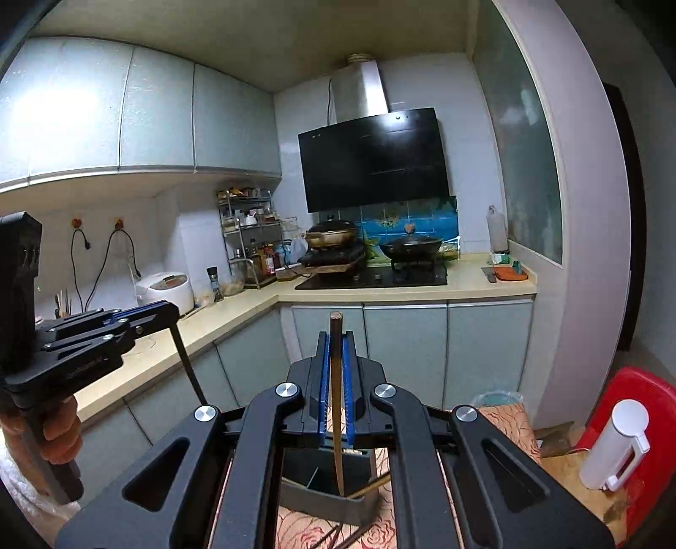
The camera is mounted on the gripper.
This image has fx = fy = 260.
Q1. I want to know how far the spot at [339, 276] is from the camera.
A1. 56.3 in

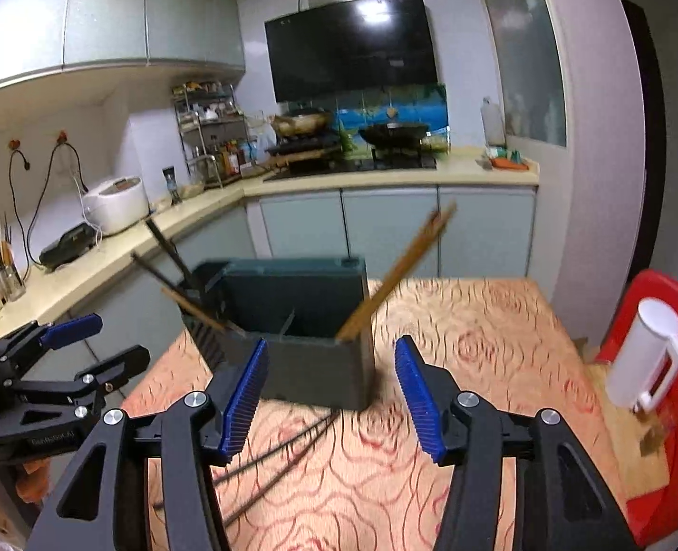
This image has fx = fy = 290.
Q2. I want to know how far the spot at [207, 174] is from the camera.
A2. 52.0 in

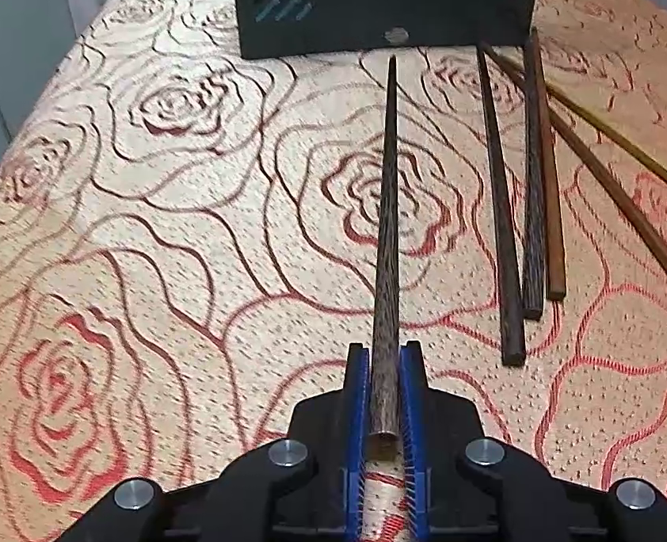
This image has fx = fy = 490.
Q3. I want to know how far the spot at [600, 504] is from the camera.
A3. 2.5 in

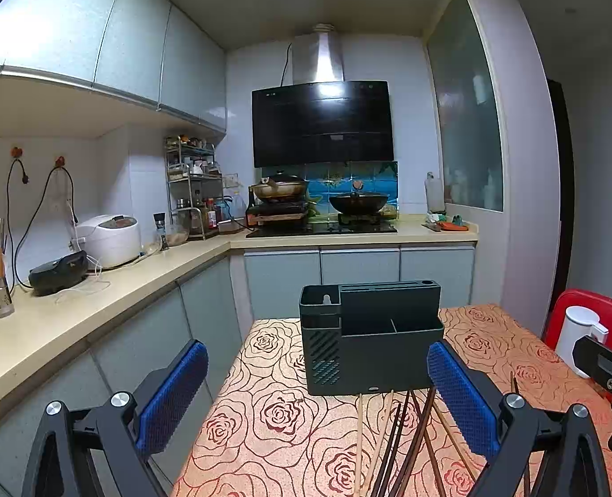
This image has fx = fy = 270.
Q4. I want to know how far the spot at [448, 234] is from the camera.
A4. 45.4 in

